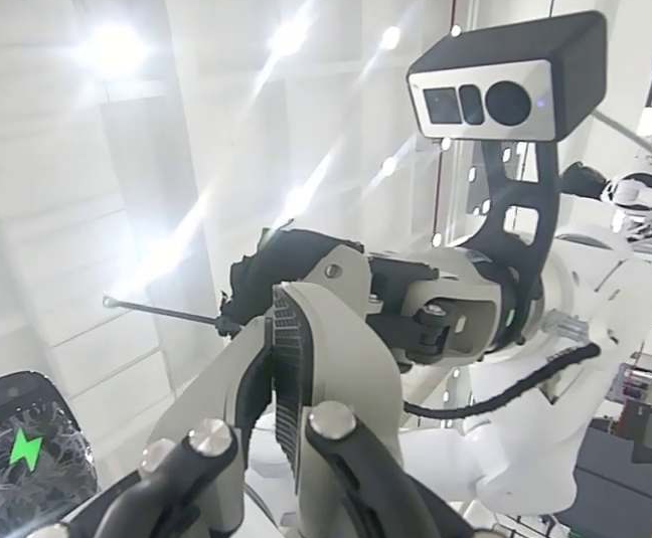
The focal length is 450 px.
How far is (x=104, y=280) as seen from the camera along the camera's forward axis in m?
2.824

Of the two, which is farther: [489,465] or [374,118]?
[374,118]

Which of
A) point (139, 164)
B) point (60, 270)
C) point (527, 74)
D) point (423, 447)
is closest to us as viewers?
point (527, 74)

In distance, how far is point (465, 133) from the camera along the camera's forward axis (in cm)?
22.1

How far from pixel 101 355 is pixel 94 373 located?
0.448 feet

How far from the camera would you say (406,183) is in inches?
256.27

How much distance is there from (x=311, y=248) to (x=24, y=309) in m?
2.995

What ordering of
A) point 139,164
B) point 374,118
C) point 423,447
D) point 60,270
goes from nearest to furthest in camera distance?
point 423,447 → point 60,270 → point 139,164 → point 374,118

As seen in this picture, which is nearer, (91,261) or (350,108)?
(91,261)

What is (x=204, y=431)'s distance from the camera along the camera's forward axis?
8.7 centimetres

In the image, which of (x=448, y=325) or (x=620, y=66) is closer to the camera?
(x=448, y=325)

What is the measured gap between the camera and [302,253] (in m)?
0.193

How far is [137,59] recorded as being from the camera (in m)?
2.853

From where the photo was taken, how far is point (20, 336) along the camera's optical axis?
258.0cm

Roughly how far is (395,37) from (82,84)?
3882 millimetres

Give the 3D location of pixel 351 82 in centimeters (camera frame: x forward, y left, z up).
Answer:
(492.8, -21.7, 189.2)

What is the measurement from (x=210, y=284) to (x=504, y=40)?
3784 mm

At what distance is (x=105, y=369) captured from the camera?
2953 mm

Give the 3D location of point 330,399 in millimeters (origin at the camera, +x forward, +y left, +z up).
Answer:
(100, 0, -30)

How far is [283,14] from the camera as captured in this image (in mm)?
3896

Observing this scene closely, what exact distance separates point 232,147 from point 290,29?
1173 millimetres

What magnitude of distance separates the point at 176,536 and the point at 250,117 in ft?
13.112

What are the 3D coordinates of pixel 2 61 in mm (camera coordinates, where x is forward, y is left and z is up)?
(2144, 1615, 1019)
